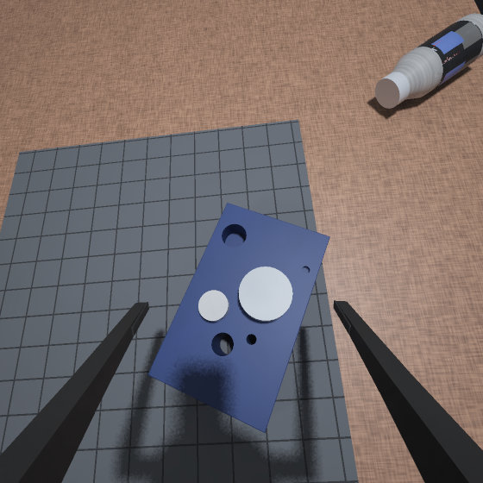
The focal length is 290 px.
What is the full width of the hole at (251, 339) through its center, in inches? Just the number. 0.3
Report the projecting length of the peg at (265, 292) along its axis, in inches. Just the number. 0.5
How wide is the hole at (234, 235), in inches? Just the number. 0.8
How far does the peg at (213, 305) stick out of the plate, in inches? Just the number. 0.3
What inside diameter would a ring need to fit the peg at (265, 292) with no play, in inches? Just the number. 1.5
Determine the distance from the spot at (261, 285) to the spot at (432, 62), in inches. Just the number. 10.5
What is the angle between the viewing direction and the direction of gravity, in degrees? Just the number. 20
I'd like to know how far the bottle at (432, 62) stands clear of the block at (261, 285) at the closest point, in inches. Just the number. 6.6
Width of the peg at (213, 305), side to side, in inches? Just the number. 0.9
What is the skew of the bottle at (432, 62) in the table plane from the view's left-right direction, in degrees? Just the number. 35
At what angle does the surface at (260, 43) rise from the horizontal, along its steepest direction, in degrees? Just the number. 0
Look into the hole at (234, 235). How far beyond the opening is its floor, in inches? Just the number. 0.7
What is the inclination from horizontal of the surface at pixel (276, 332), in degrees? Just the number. 0
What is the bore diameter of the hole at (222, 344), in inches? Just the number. 0.6
